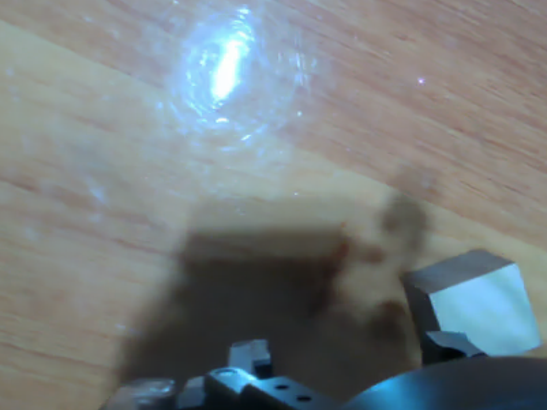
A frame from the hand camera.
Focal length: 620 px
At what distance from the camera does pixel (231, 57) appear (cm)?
About 36.0 cm

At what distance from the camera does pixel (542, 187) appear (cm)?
About 38.6 cm

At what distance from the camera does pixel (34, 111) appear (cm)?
About 35.0 cm

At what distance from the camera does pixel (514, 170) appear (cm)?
About 38.3 cm

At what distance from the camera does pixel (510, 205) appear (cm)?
About 38.5 cm

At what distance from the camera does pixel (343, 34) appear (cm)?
About 36.5 cm

